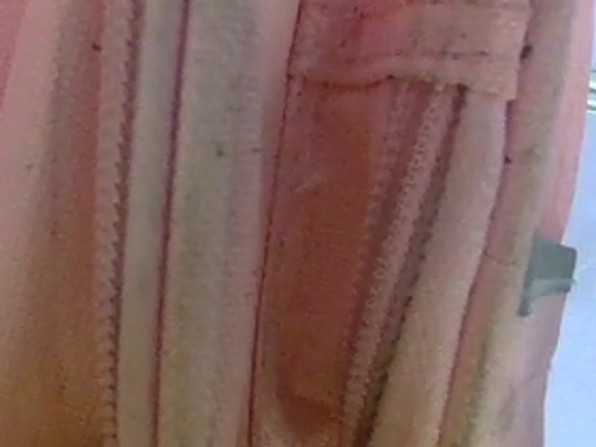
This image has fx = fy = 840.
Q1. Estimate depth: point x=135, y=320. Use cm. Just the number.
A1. 7.2

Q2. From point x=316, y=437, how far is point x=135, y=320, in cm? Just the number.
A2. 3.1

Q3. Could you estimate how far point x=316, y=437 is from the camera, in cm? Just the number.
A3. 9.4

